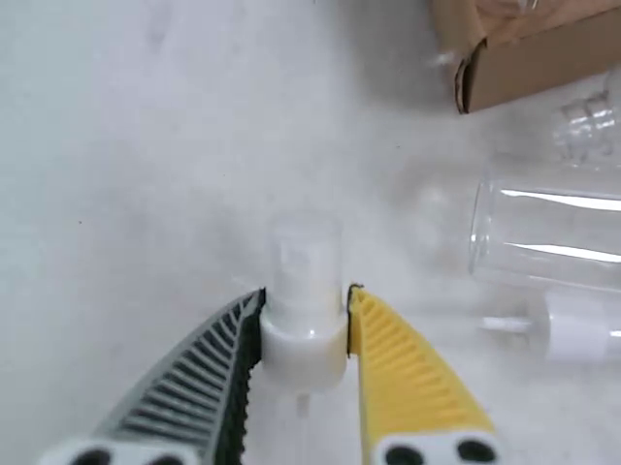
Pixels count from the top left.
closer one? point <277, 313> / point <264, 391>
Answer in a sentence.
Point <277, 313> is in front.
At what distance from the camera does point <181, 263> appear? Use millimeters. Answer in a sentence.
It's 197 millimeters away.
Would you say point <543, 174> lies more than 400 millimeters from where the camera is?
No.
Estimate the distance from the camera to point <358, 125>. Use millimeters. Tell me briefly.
About 185 millimeters.
